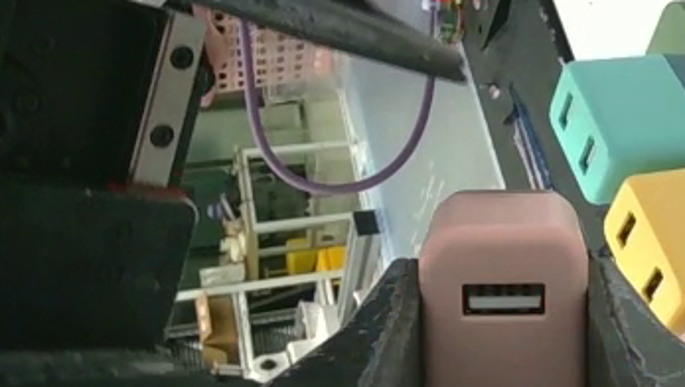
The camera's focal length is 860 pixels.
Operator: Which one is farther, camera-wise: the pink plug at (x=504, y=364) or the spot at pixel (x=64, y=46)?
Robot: Of the pair the pink plug at (x=504, y=364) and the spot at pixel (x=64, y=46), the one farther out is the spot at pixel (x=64, y=46).
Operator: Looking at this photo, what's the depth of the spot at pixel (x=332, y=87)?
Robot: Measured from the camera, the spot at pixel (x=332, y=87) is 113.1 cm away.
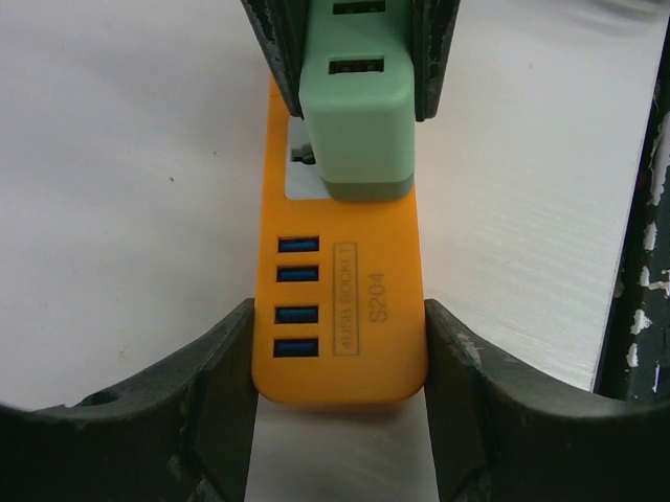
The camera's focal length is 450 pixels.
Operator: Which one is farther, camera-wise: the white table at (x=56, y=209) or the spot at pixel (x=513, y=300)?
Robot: Of the pair the white table at (x=56, y=209) and the spot at pixel (x=513, y=300), the one farther out is the white table at (x=56, y=209).
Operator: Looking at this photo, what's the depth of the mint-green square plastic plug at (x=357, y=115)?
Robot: Measured from the camera, the mint-green square plastic plug at (x=357, y=115) is 10.1 cm away.
